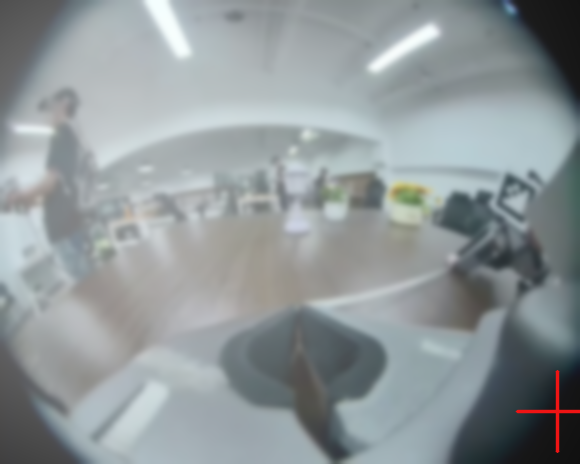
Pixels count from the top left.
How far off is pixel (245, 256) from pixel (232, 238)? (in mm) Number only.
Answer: 116
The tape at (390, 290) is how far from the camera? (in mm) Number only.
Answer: 142
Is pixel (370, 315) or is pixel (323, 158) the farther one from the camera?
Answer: pixel (323, 158)
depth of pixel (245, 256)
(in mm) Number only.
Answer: 245
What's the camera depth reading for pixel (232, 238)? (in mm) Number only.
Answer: 335
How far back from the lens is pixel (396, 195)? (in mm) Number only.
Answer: 455
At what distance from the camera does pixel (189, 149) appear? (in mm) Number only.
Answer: 3546
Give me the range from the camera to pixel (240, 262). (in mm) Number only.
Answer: 223
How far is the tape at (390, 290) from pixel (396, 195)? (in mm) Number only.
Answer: 484
